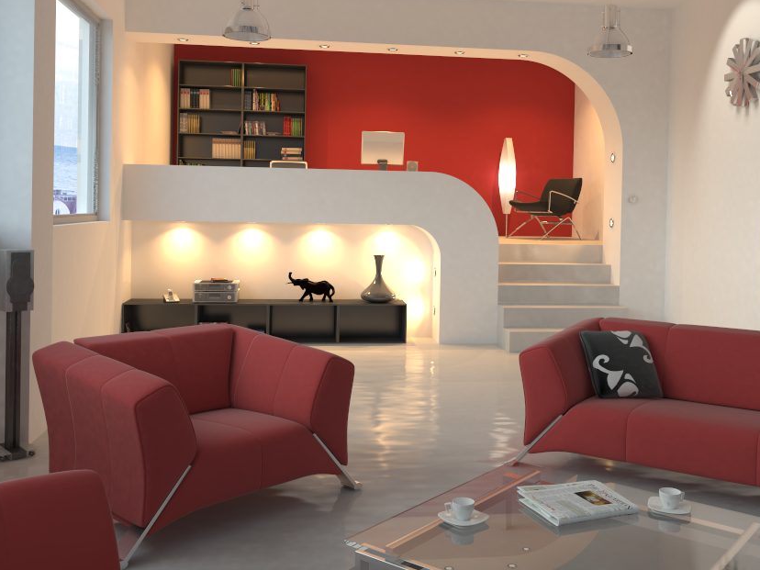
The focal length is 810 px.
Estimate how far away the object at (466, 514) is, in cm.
283.4
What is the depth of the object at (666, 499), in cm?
297.9
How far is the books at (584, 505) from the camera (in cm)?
300.0
